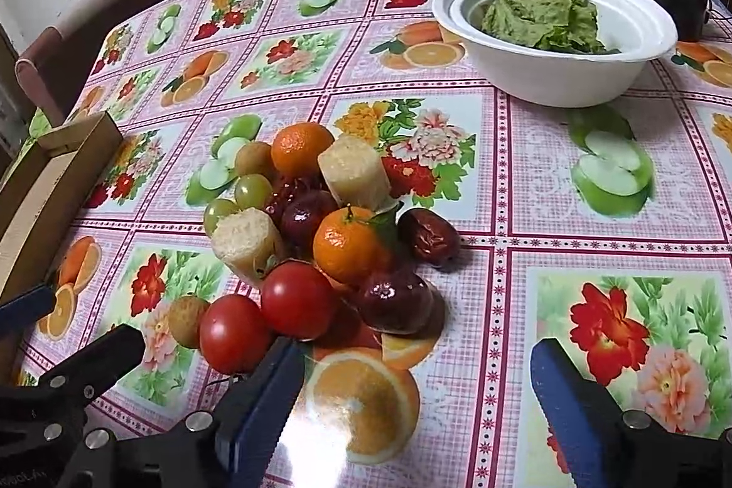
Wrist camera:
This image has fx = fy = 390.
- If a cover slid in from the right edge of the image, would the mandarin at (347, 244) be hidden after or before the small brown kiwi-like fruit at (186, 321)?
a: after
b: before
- b
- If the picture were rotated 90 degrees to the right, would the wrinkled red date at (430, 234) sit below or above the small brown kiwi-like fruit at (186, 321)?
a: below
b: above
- a
